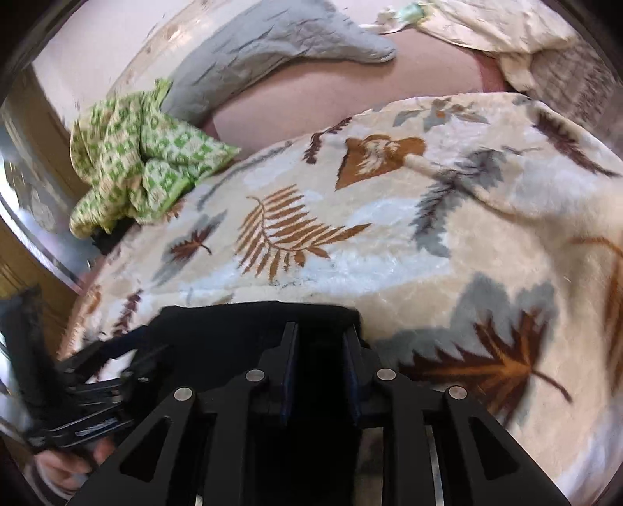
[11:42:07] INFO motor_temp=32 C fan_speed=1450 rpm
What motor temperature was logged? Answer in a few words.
32 C
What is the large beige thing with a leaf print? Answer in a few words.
a blanket or bedspread
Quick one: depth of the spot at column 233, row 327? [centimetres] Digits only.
14.5
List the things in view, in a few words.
blanket, pillows, crumpled cloths, black gripper, hand
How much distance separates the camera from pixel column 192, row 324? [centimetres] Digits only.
16.7
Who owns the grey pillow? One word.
Unknown
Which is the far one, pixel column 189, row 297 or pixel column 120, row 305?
pixel column 120, row 305
